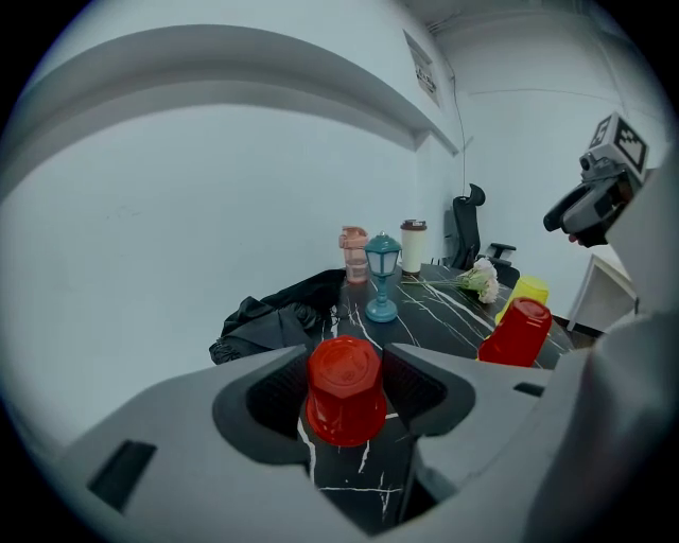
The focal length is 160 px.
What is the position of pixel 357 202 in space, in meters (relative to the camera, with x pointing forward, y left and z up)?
(0.670, -0.069, 0.290)

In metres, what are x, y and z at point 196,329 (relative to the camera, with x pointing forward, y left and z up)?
(0.371, 0.441, -0.188)

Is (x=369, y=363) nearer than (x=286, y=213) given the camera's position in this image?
Yes

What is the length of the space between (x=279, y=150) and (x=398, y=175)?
68.1cm

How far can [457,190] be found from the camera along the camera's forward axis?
4.039 feet

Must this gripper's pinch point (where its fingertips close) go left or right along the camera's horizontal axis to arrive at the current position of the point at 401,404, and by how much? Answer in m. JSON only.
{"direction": "right", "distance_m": 0.032}

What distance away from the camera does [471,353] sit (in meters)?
0.22

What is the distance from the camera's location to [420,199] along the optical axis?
0.99m

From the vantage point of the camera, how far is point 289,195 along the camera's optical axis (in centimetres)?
47.7

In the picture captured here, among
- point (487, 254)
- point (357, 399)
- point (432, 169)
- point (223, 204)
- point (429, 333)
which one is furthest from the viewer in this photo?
point (487, 254)

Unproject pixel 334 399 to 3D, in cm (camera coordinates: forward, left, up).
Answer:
(8.6, 0.4, -8.5)

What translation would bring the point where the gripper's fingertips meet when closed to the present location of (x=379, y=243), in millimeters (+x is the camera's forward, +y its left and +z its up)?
(184, -64, 100)

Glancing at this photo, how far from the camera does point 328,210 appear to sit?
0.59 m

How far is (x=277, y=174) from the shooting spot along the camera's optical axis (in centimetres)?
43.6

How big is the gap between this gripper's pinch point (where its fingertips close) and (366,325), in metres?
0.24

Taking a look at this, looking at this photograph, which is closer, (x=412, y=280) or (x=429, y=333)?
(x=429, y=333)

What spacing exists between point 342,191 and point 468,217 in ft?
3.89

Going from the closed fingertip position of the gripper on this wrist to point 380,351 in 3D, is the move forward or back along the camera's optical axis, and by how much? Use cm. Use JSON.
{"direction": "forward", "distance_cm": 15.5}

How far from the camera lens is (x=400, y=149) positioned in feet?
2.57

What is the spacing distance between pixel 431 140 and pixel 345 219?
2.846ft

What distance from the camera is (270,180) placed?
16.79 inches

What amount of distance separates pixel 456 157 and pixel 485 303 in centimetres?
154.0

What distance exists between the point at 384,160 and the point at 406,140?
0.33 metres

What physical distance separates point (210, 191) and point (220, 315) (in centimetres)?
36.4

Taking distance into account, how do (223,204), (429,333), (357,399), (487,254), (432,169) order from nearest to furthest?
(357,399) < (429,333) < (223,204) < (432,169) < (487,254)

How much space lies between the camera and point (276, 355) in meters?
0.09

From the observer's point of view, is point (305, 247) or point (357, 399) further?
point (305, 247)
